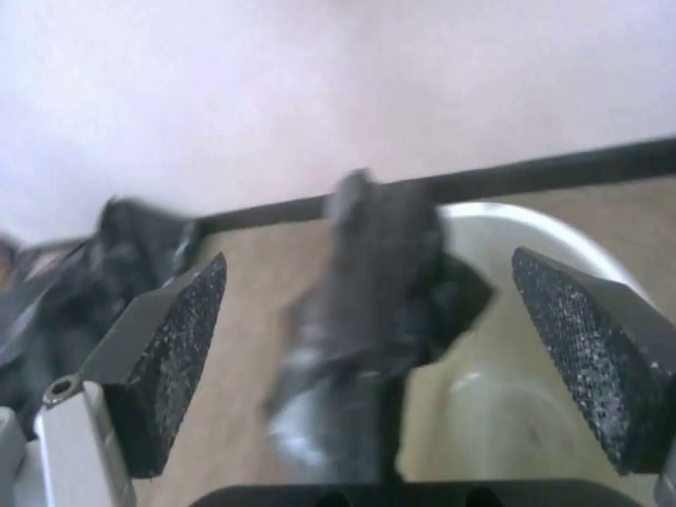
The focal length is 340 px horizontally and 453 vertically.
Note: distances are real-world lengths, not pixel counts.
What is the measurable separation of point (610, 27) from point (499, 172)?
0.209 meters

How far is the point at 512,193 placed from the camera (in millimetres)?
564

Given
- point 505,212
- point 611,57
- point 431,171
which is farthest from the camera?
point 431,171

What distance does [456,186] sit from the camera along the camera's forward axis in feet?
1.945

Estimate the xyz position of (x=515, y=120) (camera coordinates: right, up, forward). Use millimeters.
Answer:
(255, 143, 489)

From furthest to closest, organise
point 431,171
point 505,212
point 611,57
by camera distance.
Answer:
point 431,171
point 611,57
point 505,212

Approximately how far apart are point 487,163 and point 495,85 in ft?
0.403

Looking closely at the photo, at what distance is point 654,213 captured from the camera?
0.464 meters

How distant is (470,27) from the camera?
411 millimetres

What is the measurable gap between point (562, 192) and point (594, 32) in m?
0.201

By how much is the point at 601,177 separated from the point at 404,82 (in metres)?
0.317

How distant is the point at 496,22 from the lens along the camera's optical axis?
1.312 ft

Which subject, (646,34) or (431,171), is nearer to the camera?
(646,34)

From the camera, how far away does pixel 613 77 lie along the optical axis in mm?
413

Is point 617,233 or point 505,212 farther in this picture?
point 617,233

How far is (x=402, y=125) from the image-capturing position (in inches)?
21.46

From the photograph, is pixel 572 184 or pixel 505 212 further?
pixel 572 184

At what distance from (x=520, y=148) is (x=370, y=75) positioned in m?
0.247

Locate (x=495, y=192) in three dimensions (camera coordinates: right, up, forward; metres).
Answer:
(0.263, 0.077, 0.573)

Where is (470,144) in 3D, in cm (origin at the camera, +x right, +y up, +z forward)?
(20.8, 13.0, 54.1)

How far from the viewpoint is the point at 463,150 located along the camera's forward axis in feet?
1.817

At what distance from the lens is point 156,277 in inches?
24.34

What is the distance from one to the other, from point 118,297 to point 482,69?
2.110 ft
